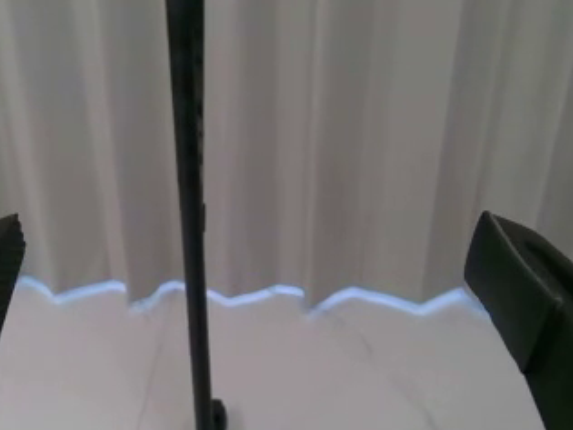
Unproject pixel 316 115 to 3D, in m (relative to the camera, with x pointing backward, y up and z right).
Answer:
(-1.161, 0.189, 0.052)

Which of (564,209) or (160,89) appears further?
(564,209)

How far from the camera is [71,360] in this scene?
1.121 metres

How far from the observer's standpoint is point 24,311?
123.1 cm

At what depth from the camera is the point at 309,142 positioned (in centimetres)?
118.5

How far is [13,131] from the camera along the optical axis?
115.3cm

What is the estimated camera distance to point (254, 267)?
1314 mm

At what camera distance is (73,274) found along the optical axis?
1297 mm

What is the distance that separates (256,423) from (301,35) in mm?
707

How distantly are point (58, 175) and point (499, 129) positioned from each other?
0.890 m

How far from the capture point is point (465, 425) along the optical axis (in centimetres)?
106.4

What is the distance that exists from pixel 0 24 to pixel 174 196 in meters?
0.475

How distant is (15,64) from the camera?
1.083 meters

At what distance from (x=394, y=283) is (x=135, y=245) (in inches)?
22.80

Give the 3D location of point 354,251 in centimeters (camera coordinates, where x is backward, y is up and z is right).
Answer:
(-132.4, -8.1, 14.3)

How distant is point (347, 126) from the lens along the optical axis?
119.2cm

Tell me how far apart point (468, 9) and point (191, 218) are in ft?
2.422

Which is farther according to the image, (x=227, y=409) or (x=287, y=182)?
(x=287, y=182)

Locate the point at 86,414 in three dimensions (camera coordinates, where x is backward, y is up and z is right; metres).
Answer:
(-1.003, -0.360, -0.360)

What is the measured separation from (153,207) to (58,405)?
0.451m

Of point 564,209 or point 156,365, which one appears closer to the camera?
point 156,365
